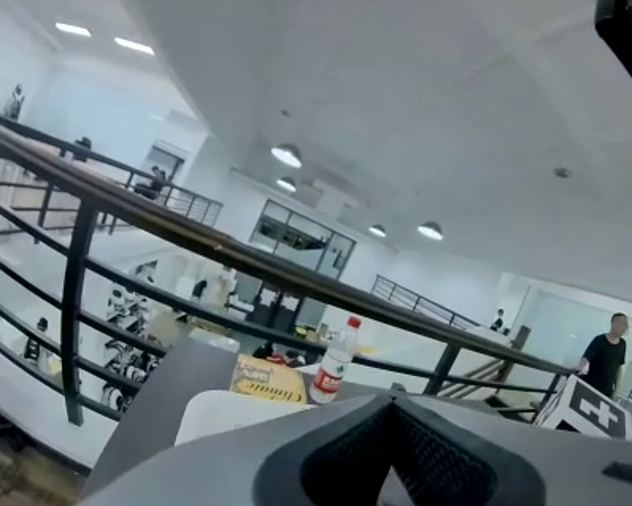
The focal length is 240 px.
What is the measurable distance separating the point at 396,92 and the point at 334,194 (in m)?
3.808

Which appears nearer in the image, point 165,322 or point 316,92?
point 316,92

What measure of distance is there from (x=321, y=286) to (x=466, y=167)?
4.201m

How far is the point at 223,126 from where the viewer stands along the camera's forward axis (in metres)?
4.571

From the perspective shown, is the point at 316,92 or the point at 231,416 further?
the point at 316,92

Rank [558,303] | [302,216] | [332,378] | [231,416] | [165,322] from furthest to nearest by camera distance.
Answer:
1. [302,216]
2. [165,322]
3. [558,303]
4. [332,378]
5. [231,416]

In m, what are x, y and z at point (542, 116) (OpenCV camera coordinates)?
(2.582, -1.823, 1.925)

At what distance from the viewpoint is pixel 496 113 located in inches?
93.84

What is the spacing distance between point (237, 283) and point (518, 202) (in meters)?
8.414

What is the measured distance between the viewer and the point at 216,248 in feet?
2.233

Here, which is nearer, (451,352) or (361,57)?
(451,352)

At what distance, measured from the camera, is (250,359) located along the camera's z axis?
57.1 cm

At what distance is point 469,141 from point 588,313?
4.431m

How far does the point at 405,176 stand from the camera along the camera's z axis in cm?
489.3

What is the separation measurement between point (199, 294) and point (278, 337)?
27.148ft

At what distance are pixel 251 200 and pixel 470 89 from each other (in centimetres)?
669.2

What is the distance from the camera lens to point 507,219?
3812 millimetres

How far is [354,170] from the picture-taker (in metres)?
5.767

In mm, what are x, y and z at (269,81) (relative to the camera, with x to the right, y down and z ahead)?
(-985, -3062, 4068)

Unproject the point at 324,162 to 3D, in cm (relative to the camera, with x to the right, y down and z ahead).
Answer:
(15.6, -229.2, 608.3)

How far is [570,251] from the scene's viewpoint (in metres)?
2.453

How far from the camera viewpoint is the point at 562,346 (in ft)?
10.183

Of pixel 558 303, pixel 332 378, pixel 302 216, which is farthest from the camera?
pixel 302 216
